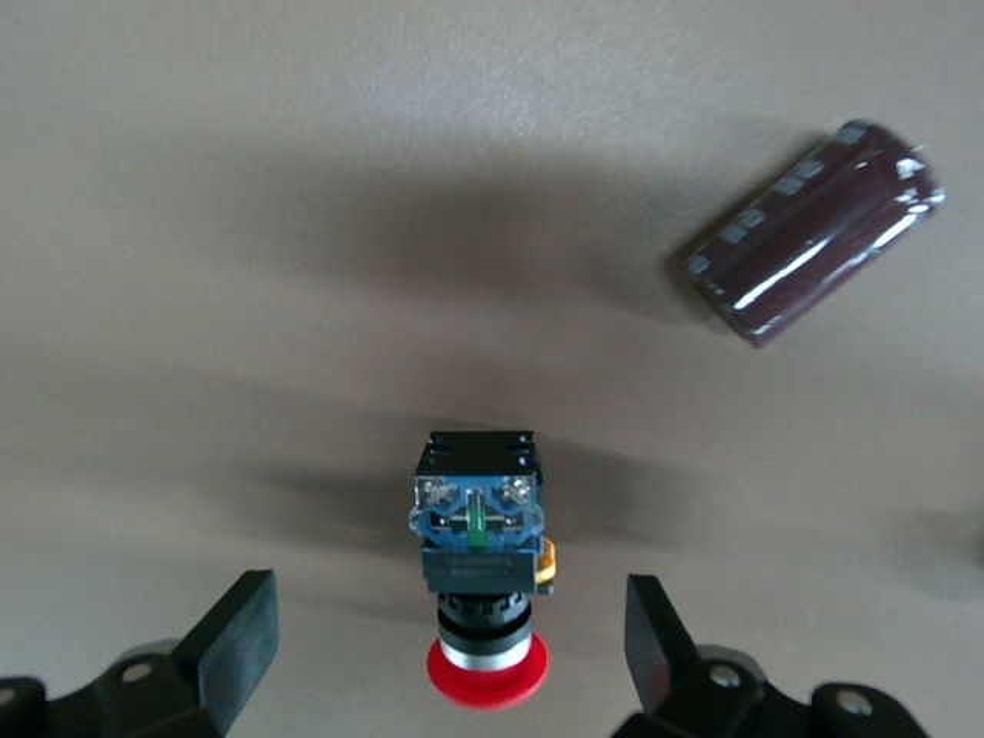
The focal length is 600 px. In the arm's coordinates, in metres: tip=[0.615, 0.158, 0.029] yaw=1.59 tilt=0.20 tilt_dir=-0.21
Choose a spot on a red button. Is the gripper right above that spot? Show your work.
Red button: pixel (478, 594)
Where the gripper would land: (458, 576)
Gap right in the picture ≈ 0.006 m
Gap up in the picture ≈ -0.009 m
Picture right, in the arm's axes = (cos(yaw), sin(yaw)) = (cos(1.59), sin(1.59)) = (-0.019, 1.000)
Picture up, in the arm's axes = (-sin(yaw), cos(yaw)) = (-1.000, -0.019)
Move = gap right × picture right + gap up × picture up = 0.006 × (-0.019, 1.000) + (-0.009) × (-1.000, -0.019) = (0.009, 0.006) m
Target = tip + move = (0.615, 0.158) + (0.009, 0.006) = (0.624, 0.164) m
Length of the move = √(0.009² + 0.006²) = 0.011 m
Lined up (within 0.02 m)? 0.011 < 0.02, so yes
